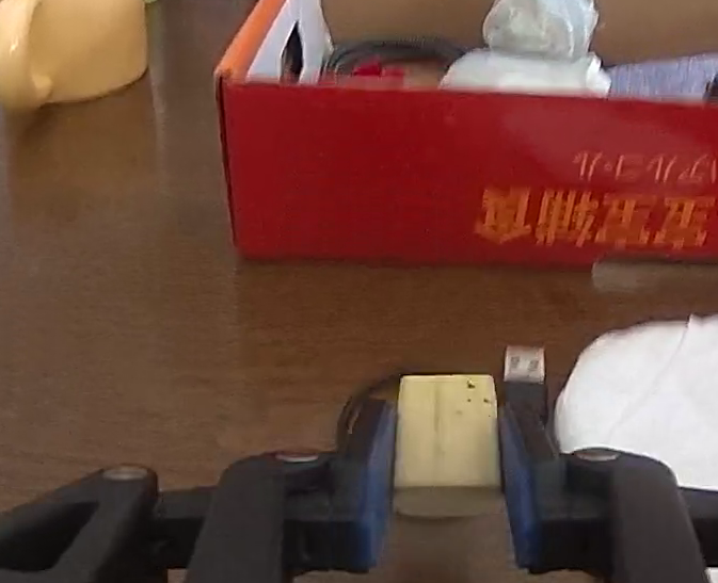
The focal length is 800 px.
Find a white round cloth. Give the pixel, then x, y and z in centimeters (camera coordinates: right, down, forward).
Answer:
(705, 403), at (9.6, 3.3, 20.6)

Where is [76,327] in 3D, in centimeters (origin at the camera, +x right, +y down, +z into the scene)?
(-9.5, 1.3, 25.6)

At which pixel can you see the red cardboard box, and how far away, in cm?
(561, 195), 26.0 cm

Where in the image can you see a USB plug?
[526,369]

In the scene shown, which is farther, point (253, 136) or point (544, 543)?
point (253, 136)

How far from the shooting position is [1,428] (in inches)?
8.50

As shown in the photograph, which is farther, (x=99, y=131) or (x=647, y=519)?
(x=99, y=131)

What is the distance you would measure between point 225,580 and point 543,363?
179mm

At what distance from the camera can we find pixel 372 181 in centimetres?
26.1

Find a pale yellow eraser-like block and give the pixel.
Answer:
(448, 443)

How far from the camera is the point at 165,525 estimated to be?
0.095 meters

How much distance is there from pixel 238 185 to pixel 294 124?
0.032 m

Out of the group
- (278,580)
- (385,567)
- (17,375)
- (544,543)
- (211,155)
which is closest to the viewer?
(278,580)

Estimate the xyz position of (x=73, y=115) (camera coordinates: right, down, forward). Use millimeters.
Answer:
(-155, -91, 402)

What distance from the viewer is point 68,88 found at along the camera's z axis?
0.410 m

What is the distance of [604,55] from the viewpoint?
0.448 m

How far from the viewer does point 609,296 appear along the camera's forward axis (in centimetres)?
26.6

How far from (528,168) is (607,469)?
6.69 inches

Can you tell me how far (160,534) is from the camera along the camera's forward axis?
95mm

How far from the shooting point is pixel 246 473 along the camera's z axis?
0.098 meters

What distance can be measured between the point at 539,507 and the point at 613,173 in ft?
0.593
